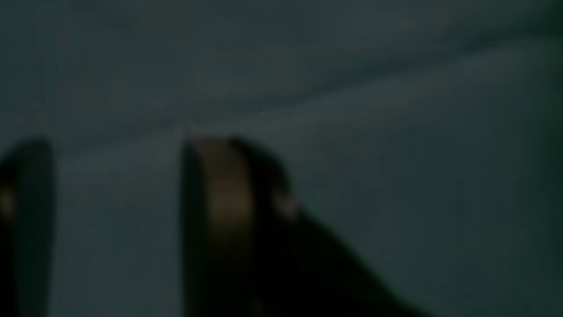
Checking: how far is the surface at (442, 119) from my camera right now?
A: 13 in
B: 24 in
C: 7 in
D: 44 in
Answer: C
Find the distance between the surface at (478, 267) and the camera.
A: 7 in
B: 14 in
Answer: A
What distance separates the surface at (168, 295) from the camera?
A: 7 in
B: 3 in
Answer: A
